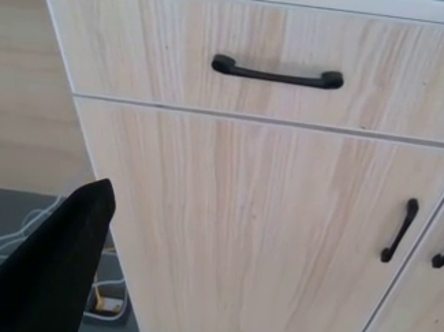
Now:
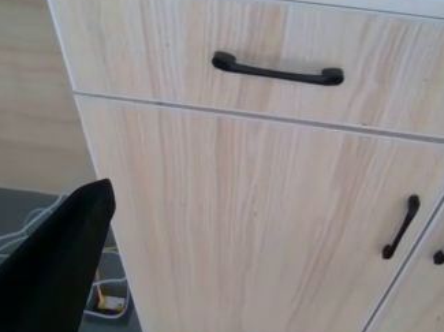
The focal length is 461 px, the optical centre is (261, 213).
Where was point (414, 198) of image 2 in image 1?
[413, 202]
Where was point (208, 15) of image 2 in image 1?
[207, 18]
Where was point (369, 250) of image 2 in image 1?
[368, 254]
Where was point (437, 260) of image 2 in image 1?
[436, 263]
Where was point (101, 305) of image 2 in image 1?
[99, 306]
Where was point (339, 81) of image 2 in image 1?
[338, 84]
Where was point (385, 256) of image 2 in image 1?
[384, 259]
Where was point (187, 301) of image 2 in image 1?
[186, 303]
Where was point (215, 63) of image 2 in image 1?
[214, 66]
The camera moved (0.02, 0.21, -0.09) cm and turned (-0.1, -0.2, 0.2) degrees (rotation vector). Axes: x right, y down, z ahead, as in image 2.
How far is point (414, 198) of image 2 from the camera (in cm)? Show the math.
In image 1: (413, 202)
Lens distortion: small
Corrected for the turn = (413, 202) rotated by (0.1, 0.2, -0.2) degrees = (415, 201)
Shift in y = 201 - 198 = 3 px, too small to triangulate
Depth by eye ≈ 57.0 cm
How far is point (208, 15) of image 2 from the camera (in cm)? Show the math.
In image 1: (207, 18)
Lens distortion: small
Corrected for the turn = (207, 18) rotated by (0.1, 0.2, -0.2) degrees = (208, 17)
Shift in y = 17 - 15 = 2 px, too small to triangulate
Depth by eye ≈ 42.4 cm
